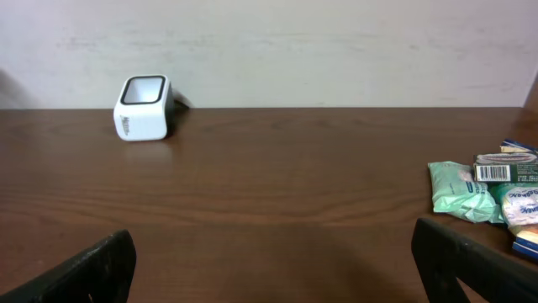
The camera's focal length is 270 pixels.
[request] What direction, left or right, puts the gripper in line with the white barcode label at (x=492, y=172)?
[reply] right
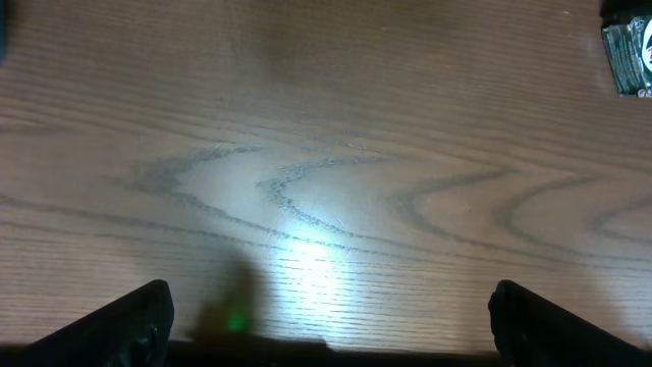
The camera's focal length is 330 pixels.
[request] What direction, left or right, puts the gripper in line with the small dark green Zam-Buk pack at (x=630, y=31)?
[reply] right
